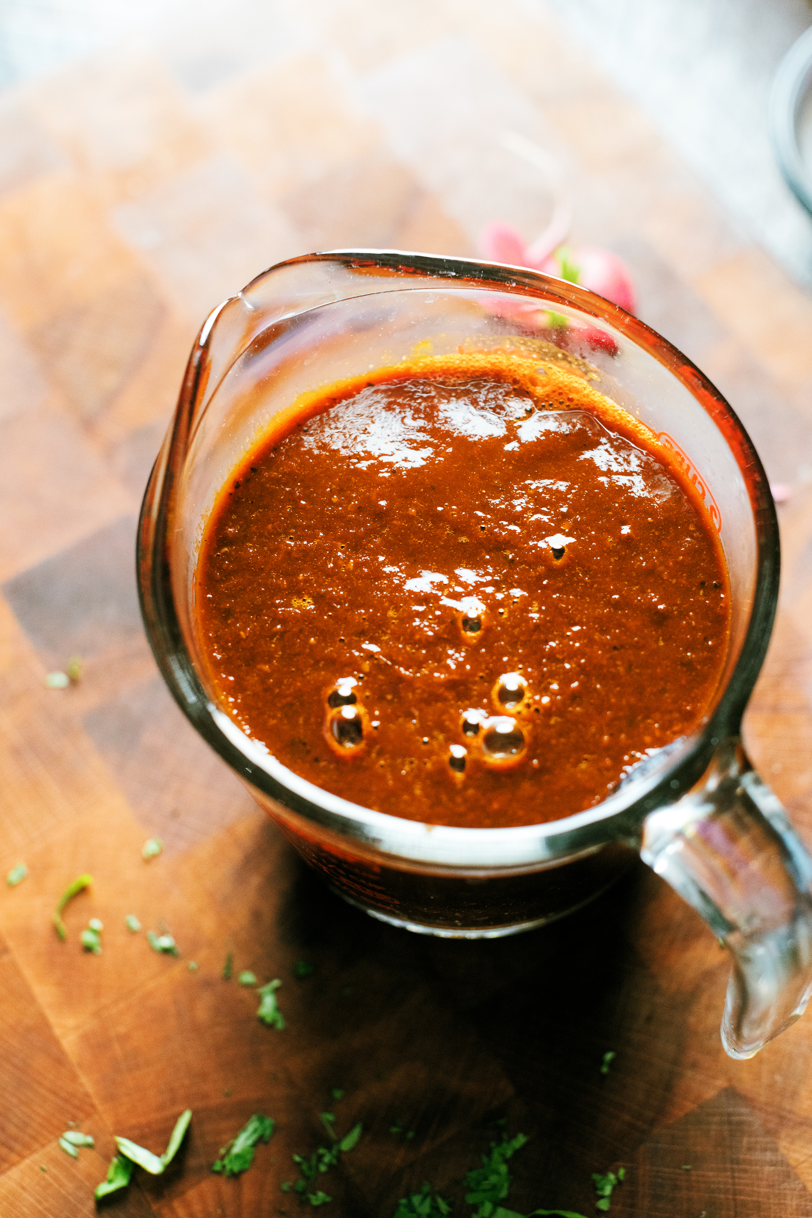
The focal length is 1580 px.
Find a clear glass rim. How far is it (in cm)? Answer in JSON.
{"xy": [385, 825], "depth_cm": 25.2}
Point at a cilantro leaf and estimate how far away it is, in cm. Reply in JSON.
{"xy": [147, 1155], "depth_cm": 29.8}
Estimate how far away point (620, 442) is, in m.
0.297
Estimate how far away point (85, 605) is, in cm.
33.1
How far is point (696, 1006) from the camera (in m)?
0.303
